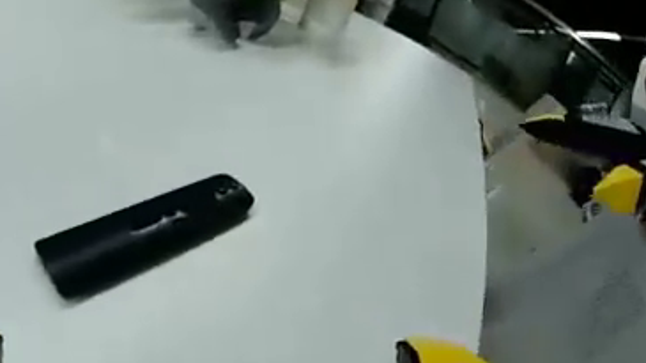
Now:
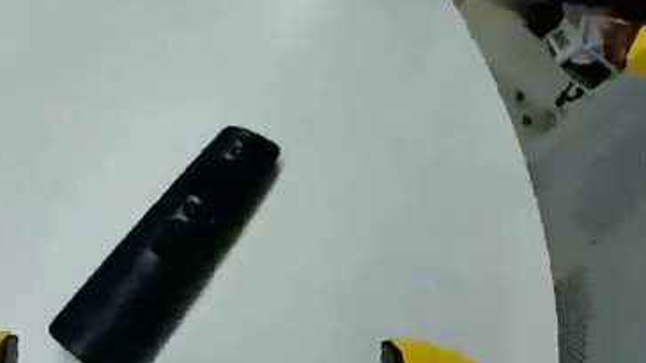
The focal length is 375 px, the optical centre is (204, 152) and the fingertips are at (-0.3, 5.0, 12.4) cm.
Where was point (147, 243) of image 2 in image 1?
[130, 223]
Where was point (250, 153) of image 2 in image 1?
[233, 197]
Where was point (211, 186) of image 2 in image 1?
[193, 210]
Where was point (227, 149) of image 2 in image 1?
[217, 189]
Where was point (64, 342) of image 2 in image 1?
[43, 257]
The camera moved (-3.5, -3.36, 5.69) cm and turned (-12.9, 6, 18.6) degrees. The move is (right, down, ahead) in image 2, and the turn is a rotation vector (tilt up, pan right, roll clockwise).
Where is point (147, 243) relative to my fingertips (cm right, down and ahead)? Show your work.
Match in image 1: (130, 223)
Lens distortion: small
Without the rotation = (130, 223) rotated by (12.9, -6, -18.6) degrees = (104, 166)
Shift in y = 166 - 243 = -77 px
Pixels from centre = 166 - 152 = 14 px
Depth = (focal length · move down - pixels from centre · move ahead) / shift = (375 · (-3.36) - 14 · 5.69) / (-77) = (-1260 - 79.66) / (-77) = -1339.66 / (-77) = 17.4 cm
Right of the camera = (x - centre x) · depth / focal length = (147 - 204) · 17.4 / 375 = -2.6 cm
Down from the camera = (y - centre y) · depth / focal length = (243 - 152) · 17.4 / 375 = 4.2 cm
Offset = (right, down, depth) - fingertips = (-2.6, 4.2, 17.4) - (-0.3, 5.0, 12.4) = (-2.3, -0.8, 5.0) cm
Would the fingertips close on that exact spot? no
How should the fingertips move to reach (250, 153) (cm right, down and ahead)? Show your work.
Match in image 1: (233, 197)
Lens distortion: small
Without the rotation = (233, 197) rotated by (12.9, -6, -18.6) degrees = (193, 108)
Shift in x = 193 - 250 = -57 px
Pixels from centre = 193 - 204 = -11 px
Depth = (focal length · move right - pixels from centre · move ahead) / shift = (375 · (-3.5) - (-11) · 5.69) / (-57) = (-1312.5 - (-62.59)) / (-57) = -1249.91 / (-57) = 21.9 cm
Right of the camera = (x - centre x) · depth / focal length = (250 - 204) · 21.9 / 375 = 2.7 cm
Down from the camera = (y - centre y) · depth / focal length = (153 - 152) · 21.9 / 375 = 0.1 cm
Offset = (right, down, depth) - fingertips = (2.7, 0.1, 21.9) - (-0.3, 5.0, 12.4) = (3.0, -4.9, 9.5) cm
Would the fingertips close on that exact spot? no
